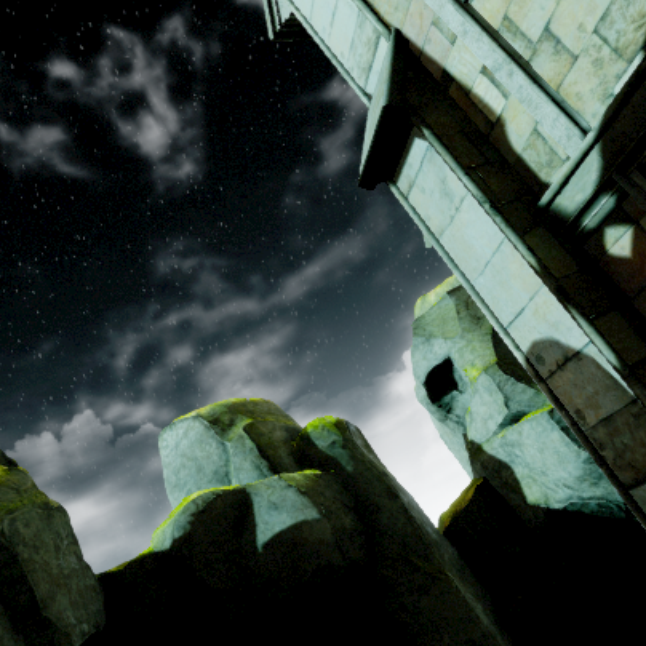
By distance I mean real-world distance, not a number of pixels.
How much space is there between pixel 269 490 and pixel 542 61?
5.46 meters

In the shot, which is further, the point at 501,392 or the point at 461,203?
the point at 501,392

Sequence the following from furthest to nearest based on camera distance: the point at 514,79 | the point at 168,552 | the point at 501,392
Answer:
the point at 501,392, the point at 168,552, the point at 514,79

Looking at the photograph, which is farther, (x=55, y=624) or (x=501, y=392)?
(x=501, y=392)

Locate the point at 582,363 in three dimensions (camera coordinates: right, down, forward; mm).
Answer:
(2062, 336, 3970)

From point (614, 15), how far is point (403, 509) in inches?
232

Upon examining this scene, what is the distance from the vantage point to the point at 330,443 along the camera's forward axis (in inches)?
306

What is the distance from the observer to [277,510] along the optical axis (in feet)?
21.1

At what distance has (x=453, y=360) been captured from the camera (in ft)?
29.5

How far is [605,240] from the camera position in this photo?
413cm

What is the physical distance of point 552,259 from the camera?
4.13 meters

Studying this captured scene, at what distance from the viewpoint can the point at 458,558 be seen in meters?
7.44

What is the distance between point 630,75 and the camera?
11.4 ft

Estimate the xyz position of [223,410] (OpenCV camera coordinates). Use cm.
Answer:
(-165, 149, 847)

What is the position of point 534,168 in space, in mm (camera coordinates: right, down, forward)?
(1832, -1297, 4551)

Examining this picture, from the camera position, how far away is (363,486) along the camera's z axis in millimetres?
7246

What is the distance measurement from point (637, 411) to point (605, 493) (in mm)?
3589

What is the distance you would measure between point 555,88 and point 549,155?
0.48 m

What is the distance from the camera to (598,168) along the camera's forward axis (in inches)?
152

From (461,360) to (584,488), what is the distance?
2.91 m

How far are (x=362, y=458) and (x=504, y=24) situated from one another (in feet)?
18.1

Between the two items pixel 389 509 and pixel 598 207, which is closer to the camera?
pixel 598 207

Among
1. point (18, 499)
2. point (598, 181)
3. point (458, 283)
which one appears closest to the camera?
point (598, 181)
